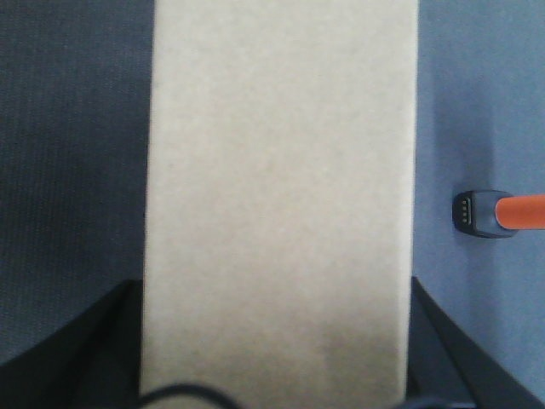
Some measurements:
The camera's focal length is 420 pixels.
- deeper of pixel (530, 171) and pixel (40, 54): Pixel (530, 171).
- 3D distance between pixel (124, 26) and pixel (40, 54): 4.6 cm.
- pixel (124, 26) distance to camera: 22.9 cm.
